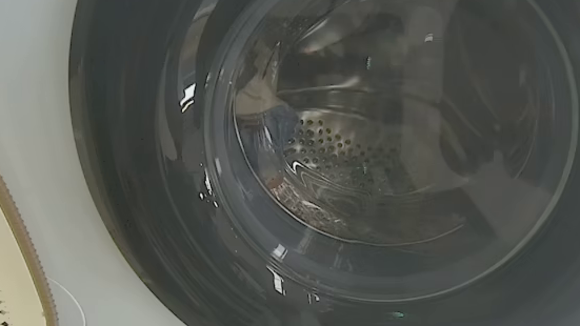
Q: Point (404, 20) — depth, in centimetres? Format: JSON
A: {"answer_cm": 42.6}
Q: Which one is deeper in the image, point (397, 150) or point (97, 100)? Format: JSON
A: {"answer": "point (397, 150)"}
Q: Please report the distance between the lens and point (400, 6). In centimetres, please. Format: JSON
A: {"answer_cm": 43.6}
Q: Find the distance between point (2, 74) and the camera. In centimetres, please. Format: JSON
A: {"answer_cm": 45.5}
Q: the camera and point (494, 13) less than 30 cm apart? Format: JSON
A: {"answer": false}
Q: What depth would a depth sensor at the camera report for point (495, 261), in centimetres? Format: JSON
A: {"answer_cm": 44.5}
